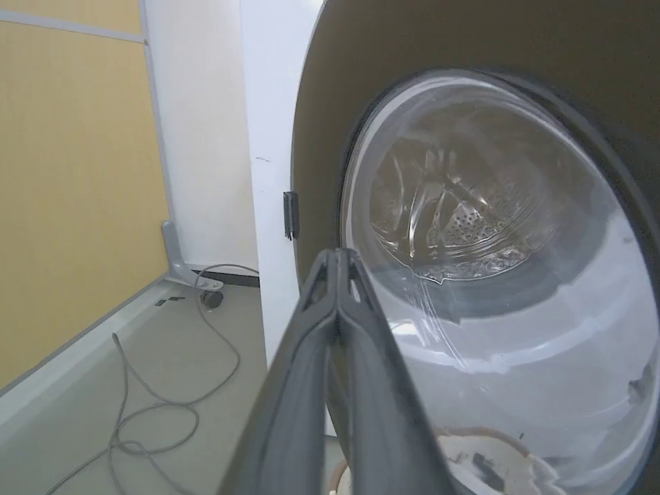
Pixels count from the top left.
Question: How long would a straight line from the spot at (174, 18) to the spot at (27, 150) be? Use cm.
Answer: 50 cm

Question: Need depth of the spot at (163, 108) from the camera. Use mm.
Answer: 986 mm

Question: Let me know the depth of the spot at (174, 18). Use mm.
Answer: 883 mm

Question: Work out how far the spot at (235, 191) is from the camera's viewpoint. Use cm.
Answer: 106 cm

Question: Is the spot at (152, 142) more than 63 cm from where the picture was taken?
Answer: yep

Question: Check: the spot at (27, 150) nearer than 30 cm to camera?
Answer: nope

